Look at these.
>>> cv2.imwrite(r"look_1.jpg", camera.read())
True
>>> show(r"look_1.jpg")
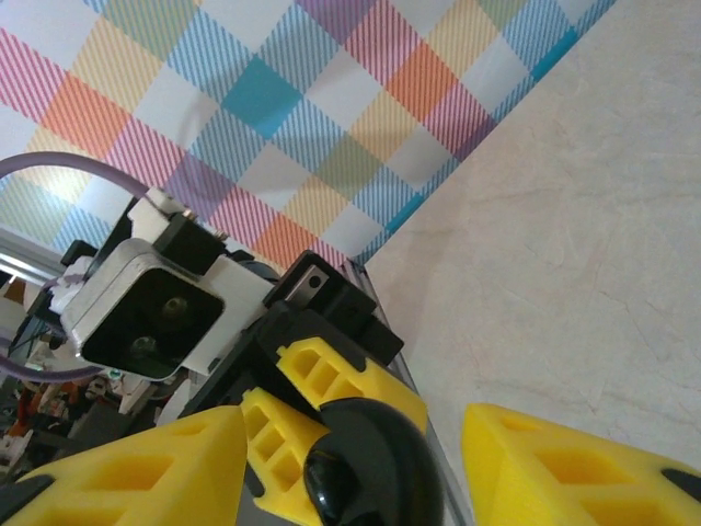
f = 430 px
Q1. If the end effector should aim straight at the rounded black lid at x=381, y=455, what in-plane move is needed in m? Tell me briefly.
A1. Roughly 0.007 m to the right and 0.013 m down.

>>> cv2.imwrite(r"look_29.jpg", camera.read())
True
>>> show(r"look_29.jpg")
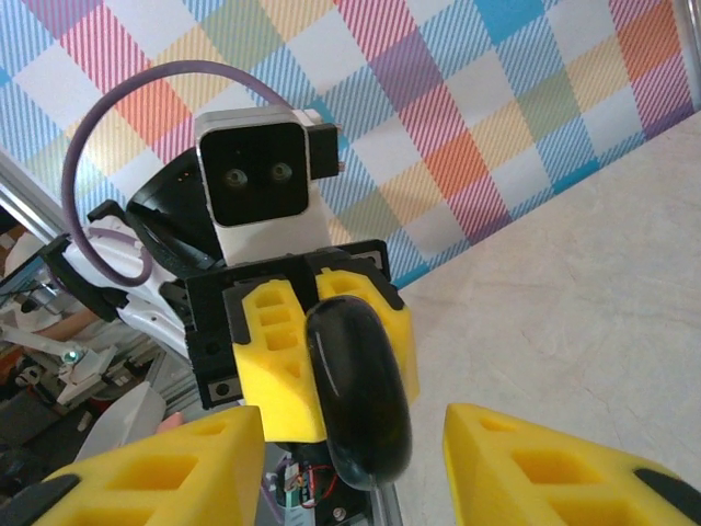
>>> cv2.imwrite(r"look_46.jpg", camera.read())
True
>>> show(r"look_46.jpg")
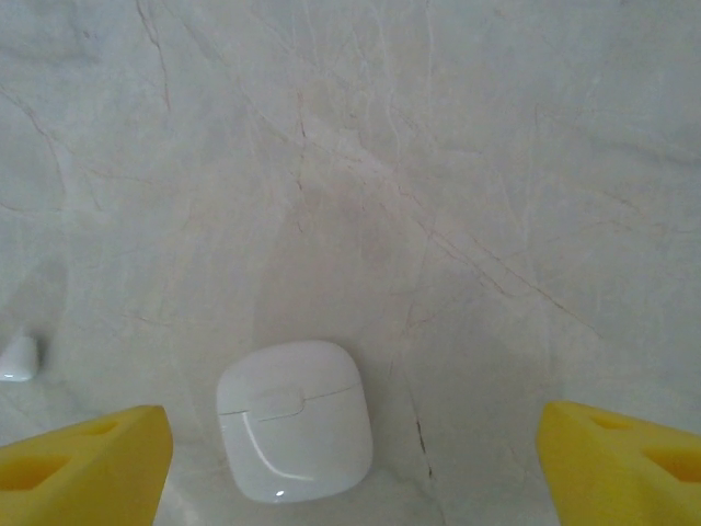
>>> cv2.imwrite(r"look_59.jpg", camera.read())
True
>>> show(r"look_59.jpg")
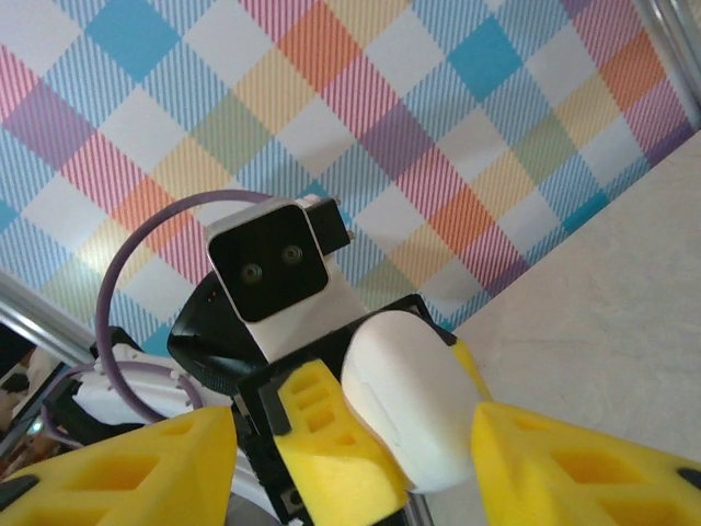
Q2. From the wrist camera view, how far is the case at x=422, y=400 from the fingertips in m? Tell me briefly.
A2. Close to 0.017 m.

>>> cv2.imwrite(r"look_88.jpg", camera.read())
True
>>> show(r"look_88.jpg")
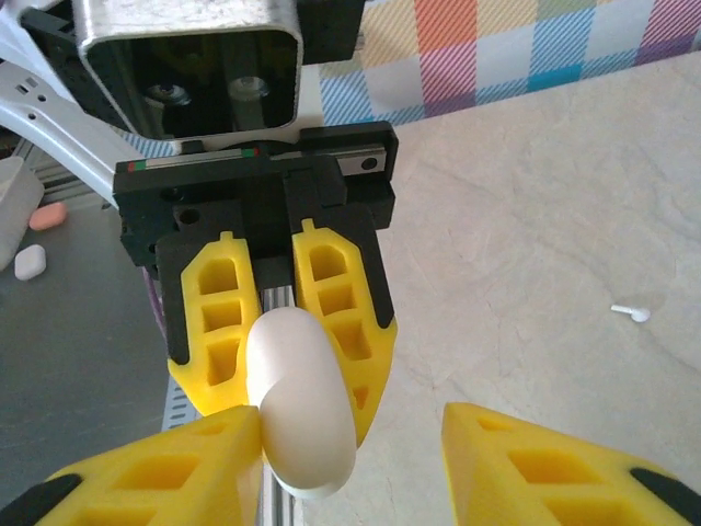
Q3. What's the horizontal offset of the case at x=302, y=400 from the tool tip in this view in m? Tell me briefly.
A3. Roughly 0.010 m to the left for the case at x=302, y=400.

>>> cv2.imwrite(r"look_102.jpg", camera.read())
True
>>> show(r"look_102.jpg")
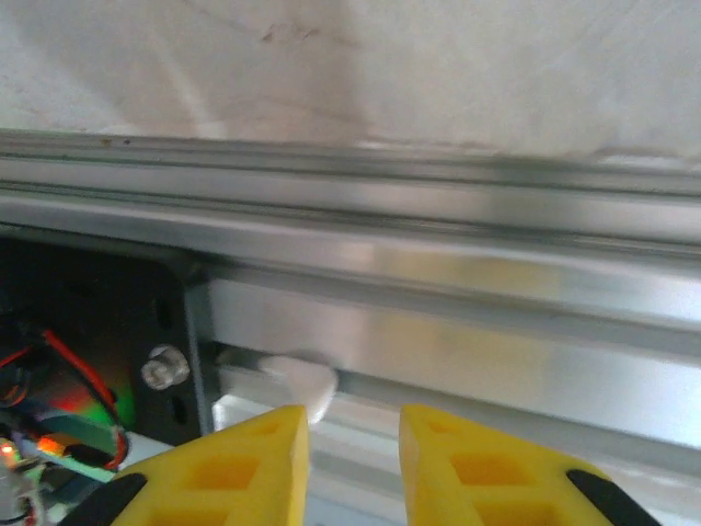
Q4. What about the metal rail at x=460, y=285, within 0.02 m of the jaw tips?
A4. No.

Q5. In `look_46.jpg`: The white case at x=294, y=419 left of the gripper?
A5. Yes.

